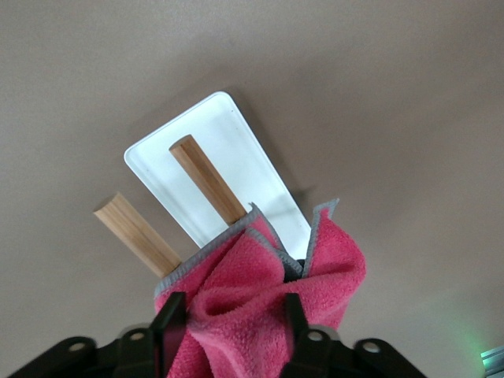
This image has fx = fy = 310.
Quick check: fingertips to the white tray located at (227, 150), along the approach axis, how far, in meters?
0.113 meters

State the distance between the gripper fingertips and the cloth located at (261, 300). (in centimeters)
1.6 centimeters

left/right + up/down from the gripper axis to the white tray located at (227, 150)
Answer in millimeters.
Left: 13 millimeters, then up: 90 millimeters

